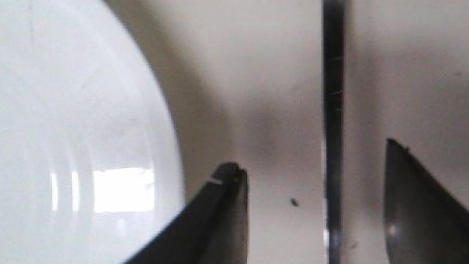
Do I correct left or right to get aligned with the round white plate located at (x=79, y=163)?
left
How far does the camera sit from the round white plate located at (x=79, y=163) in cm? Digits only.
16.7
